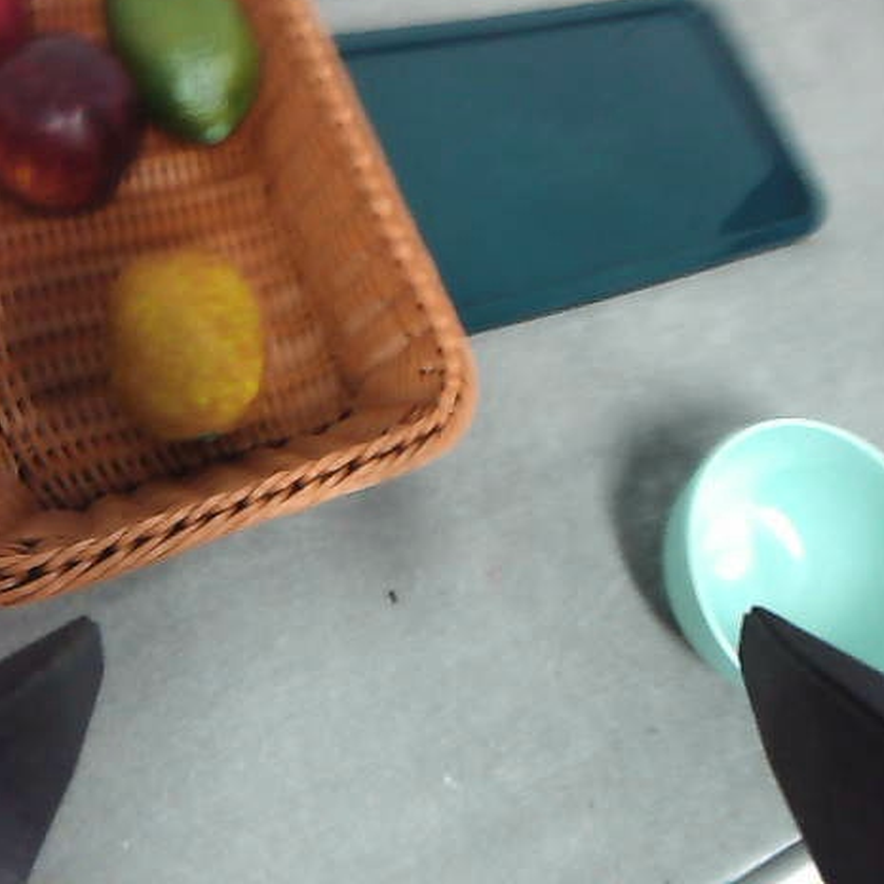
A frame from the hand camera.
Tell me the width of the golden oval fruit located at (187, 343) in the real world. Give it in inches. 2.1
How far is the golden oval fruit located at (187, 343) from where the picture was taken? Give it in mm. 301
